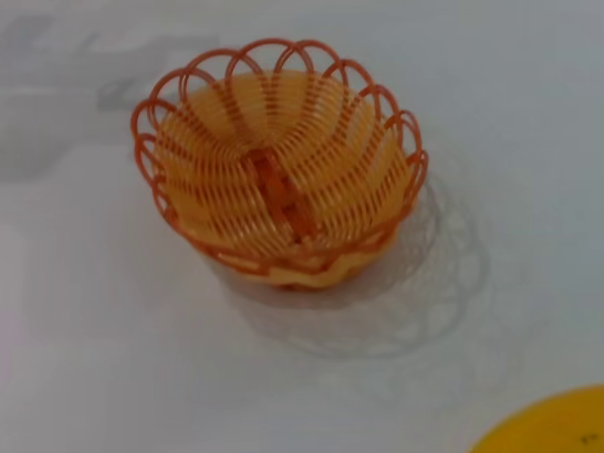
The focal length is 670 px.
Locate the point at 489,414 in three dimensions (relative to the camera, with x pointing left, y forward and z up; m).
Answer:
(-0.069, 0.247, -0.069)

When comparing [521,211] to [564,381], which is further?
[521,211]

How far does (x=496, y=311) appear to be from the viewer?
281 mm

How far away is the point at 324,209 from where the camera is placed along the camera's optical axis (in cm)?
31.7

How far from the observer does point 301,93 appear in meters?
0.358

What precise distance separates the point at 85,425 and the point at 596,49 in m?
0.365

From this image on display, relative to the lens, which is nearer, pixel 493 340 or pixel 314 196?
pixel 493 340

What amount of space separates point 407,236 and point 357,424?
0.103m

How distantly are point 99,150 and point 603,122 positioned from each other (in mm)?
293

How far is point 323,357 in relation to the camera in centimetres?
27.5

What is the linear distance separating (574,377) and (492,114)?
0.181 metres

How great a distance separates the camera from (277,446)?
0.248 metres

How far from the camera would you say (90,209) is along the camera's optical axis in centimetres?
37.1

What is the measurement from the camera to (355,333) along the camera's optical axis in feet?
0.925

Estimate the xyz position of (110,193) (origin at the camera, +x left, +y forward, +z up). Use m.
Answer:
(0.108, 0.379, 0.018)

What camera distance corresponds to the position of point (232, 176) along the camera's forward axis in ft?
1.111

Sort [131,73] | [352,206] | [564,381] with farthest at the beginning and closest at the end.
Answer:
[131,73], [352,206], [564,381]

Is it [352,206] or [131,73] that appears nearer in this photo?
[352,206]

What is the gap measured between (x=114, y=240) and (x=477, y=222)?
184mm

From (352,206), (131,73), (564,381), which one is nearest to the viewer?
(564,381)

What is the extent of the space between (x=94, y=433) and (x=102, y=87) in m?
0.283

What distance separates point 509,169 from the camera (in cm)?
34.9

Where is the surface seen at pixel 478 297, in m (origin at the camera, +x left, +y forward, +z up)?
(-0.076, 0.288, -0.031)
